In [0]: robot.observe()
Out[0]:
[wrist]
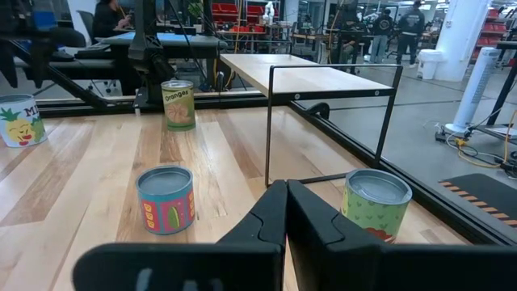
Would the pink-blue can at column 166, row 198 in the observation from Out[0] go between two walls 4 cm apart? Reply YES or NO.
NO
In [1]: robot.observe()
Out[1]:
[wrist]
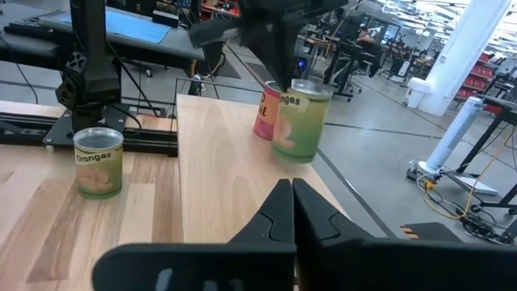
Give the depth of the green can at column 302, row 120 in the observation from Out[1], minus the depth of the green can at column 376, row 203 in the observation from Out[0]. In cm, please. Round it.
9 cm
